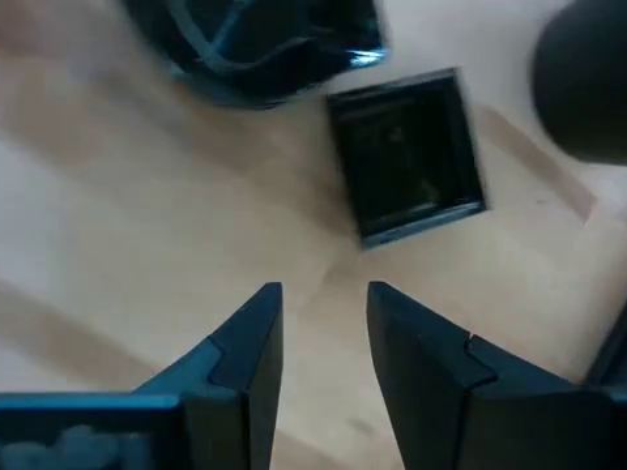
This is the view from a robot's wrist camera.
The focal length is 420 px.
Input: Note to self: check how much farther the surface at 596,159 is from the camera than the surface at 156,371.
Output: 1.5 inches
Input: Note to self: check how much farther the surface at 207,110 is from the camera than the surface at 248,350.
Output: 3.8 inches
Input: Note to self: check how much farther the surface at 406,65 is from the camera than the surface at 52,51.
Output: 1.6 inches
